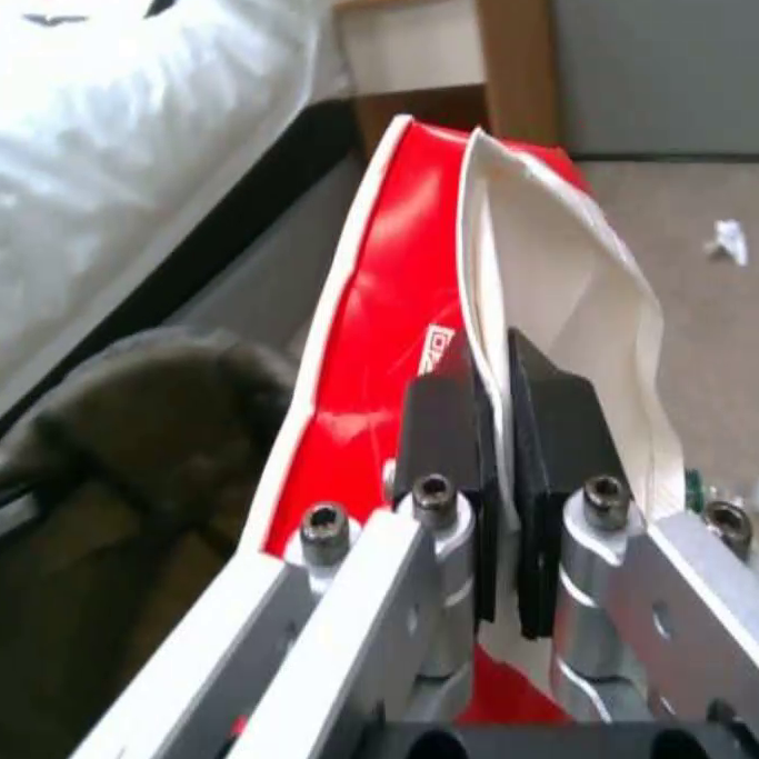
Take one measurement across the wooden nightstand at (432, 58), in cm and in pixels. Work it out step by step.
Physical span ≈ 49.0 cm
Edge pixels: (349, 63), (552, 53)
Apparent span = √((552 − 349)² + (63 − 53)²) = 203 px
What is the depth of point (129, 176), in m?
0.904
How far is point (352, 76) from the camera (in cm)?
132.0
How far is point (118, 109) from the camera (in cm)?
89.0
